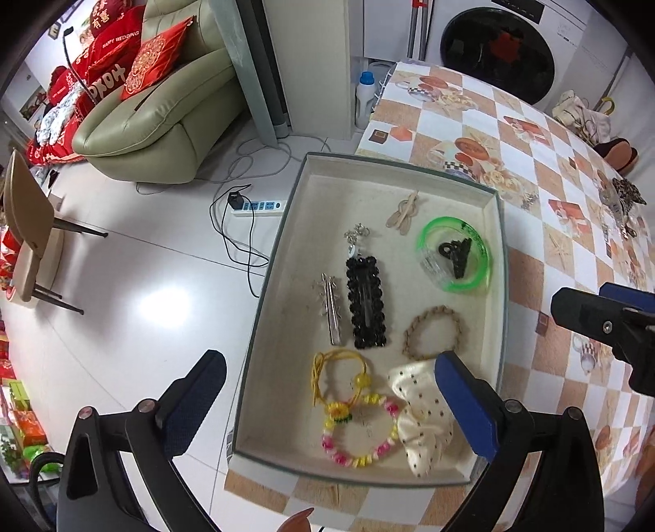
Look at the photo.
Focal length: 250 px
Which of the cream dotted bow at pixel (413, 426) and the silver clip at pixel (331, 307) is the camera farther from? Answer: the silver clip
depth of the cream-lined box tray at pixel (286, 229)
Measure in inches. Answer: 8.8 in
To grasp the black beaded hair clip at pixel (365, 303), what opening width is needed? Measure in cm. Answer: 2.7 cm
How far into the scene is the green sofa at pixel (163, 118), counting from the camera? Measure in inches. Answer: 19.0 in
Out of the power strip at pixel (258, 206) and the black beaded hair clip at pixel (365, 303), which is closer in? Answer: the black beaded hair clip
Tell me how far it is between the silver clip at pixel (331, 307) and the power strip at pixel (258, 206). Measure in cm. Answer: 77.9 cm
